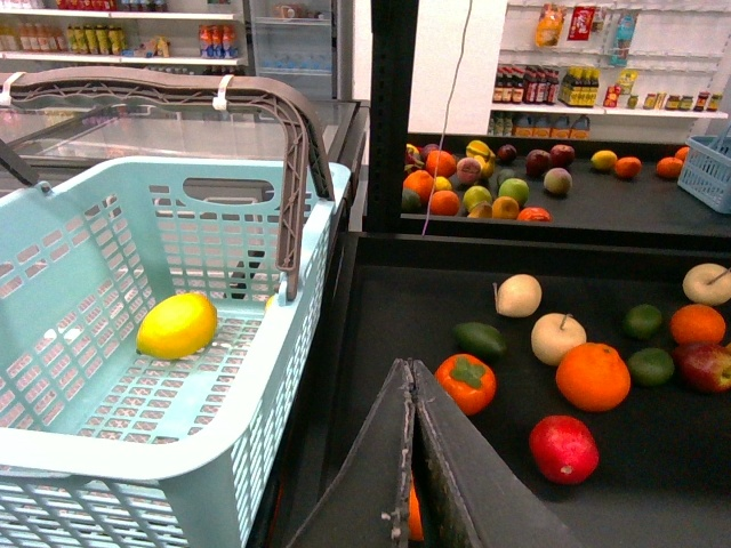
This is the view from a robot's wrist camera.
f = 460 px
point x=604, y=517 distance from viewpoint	20 in
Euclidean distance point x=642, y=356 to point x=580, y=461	11 in
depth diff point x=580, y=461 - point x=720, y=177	-31 in
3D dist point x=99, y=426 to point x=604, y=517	22 in
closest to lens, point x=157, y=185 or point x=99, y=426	point x=99, y=426
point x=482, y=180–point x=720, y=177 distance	26 in
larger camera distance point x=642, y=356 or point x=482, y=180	point x=482, y=180
